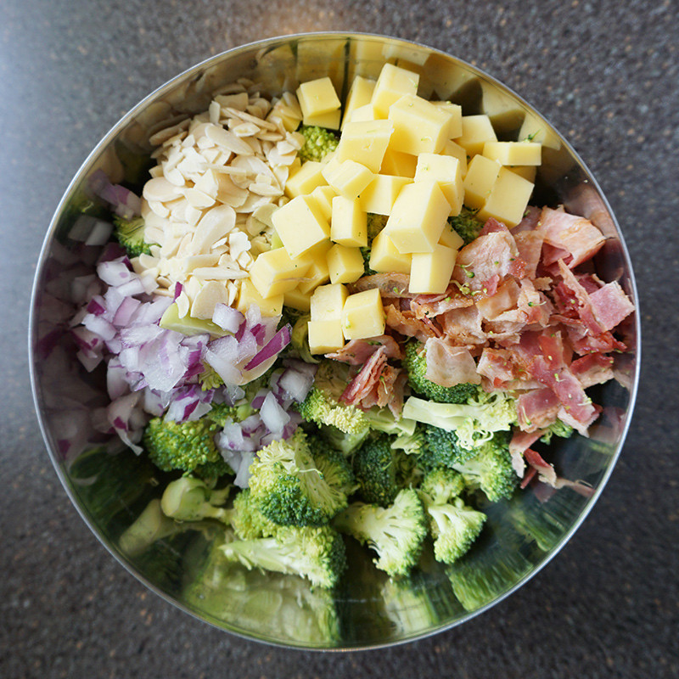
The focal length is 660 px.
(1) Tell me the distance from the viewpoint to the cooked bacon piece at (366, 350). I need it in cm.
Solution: Approx. 29.0 cm
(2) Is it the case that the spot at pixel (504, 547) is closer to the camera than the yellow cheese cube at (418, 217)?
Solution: No
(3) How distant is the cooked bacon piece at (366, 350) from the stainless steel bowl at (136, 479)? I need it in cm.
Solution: Approx. 13.0 cm
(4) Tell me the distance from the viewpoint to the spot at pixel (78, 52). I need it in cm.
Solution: Approx. 34.2 cm
